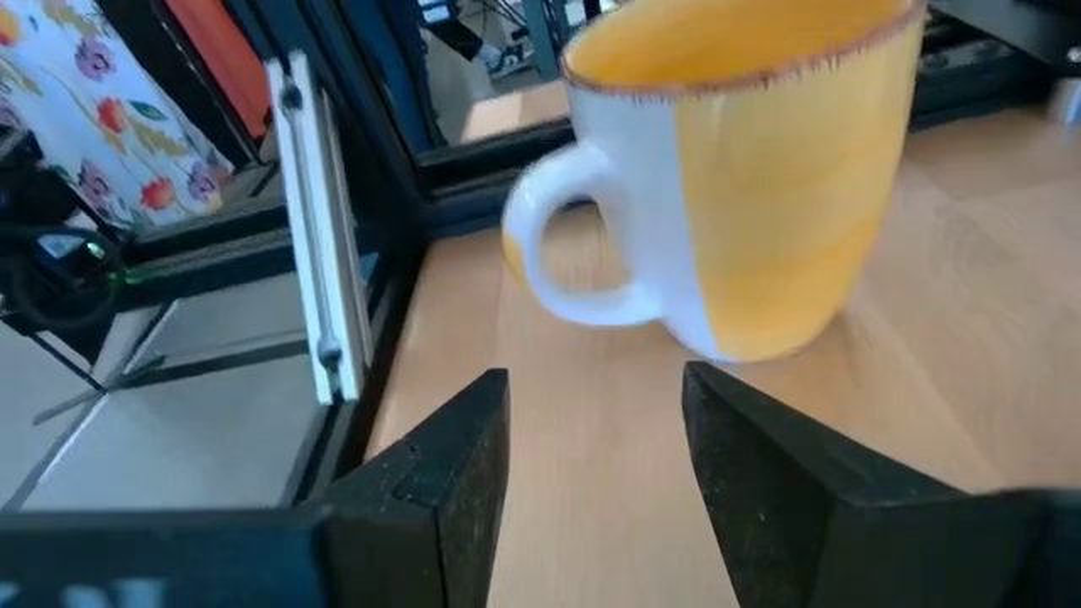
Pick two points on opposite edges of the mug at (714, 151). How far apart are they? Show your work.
True size ≈ 8.8 cm
Edge pixels: (571, 112), (887, 199)
Apparent size = √((887 - 571)² + (199 - 112)²) = 328 px
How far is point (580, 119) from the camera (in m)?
0.139
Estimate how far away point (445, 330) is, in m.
0.245
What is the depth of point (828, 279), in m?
0.157
